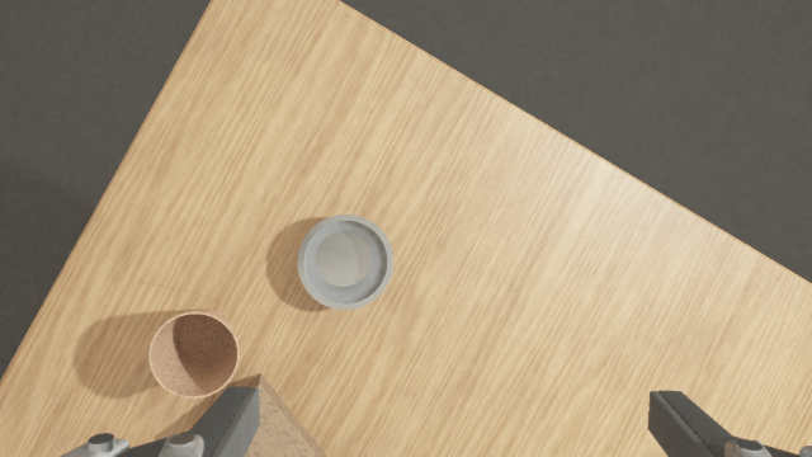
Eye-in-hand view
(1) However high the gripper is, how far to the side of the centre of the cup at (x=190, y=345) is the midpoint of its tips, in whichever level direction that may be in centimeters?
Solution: approx. 10 centimetres
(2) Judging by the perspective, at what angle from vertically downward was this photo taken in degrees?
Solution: approx. 10°
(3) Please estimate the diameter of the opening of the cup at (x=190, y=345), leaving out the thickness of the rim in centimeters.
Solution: approx. 5 centimetres
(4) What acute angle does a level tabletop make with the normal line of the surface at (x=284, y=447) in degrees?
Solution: approx. 90°
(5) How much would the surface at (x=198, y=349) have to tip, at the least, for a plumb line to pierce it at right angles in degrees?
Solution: approx. 1°
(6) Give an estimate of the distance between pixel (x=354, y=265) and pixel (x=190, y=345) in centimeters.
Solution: approx. 12 centimetres
